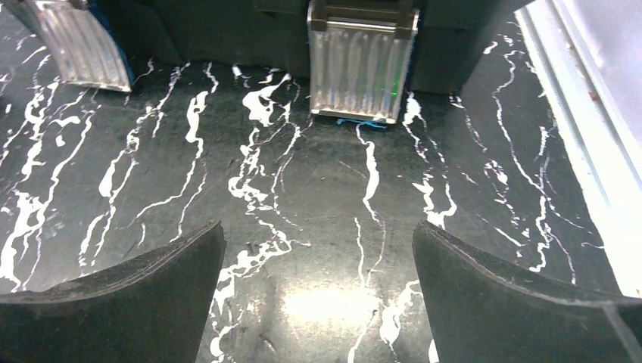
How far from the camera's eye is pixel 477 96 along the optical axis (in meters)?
0.27

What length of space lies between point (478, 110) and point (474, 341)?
22.0cm

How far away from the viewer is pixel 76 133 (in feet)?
0.88

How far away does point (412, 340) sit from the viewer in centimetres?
19.0

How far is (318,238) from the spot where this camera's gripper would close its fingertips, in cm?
7.3

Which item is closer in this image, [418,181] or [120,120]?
[418,181]

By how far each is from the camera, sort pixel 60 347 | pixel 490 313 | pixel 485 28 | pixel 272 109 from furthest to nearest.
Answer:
pixel 272 109 > pixel 485 28 > pixel 490 313 > pixel 60 347

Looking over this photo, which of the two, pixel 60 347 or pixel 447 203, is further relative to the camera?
pixel 447 203

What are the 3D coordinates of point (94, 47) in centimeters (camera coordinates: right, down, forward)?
(-17.5, -10.6, 25.0)

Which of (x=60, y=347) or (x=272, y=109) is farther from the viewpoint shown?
(x=272, y=109)

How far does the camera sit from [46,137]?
0.878 feet

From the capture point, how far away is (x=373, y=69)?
8.76 inches

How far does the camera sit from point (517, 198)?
22.9cm

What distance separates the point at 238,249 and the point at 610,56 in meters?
0.38

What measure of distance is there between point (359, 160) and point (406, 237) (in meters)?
0.07

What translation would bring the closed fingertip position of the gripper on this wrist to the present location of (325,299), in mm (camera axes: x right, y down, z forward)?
(5, 52, 53)

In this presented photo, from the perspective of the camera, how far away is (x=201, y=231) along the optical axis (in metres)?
0.12

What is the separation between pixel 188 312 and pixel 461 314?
0.09 meters

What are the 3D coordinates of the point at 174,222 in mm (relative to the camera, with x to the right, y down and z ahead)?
(-103, 27, 229)

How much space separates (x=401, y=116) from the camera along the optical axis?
0.867 ft

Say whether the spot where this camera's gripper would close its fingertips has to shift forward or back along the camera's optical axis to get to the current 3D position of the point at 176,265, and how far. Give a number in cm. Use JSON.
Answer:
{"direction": "back", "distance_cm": 5.0}

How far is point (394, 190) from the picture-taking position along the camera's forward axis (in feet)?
0.77

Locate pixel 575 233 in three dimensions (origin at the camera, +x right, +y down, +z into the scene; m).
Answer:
(0.169, 0.032, 0.216)

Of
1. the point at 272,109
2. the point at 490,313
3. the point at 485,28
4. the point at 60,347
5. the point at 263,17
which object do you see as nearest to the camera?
the point at 60,347

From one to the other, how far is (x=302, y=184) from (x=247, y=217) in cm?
4.5

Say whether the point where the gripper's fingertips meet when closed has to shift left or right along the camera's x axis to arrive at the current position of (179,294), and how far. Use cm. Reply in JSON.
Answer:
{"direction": "left", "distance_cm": 4.2}

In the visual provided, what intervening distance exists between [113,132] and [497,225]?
30.2 centimetres
